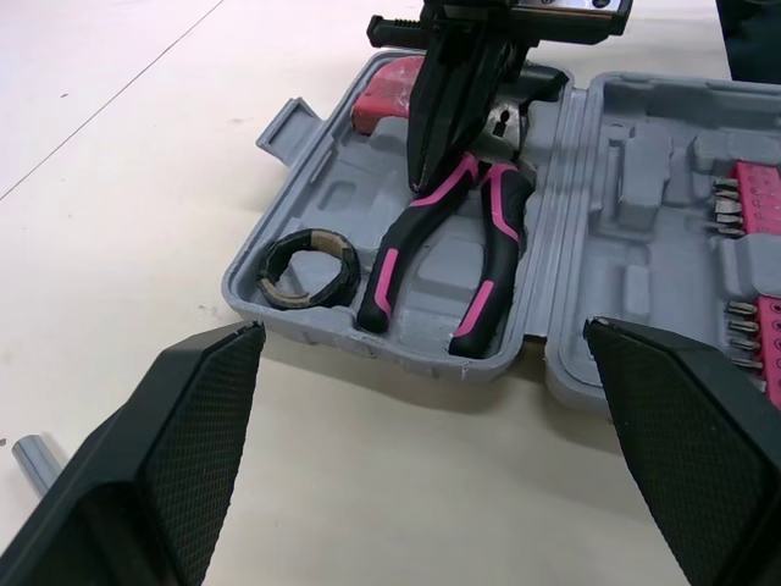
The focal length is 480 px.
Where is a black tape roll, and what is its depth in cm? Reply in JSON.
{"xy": [321, 241], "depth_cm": 22.0}
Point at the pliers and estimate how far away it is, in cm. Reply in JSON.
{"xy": [508, 186], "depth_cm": 21.7}
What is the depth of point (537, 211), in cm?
21.2
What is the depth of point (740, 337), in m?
0.169
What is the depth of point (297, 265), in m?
0.221
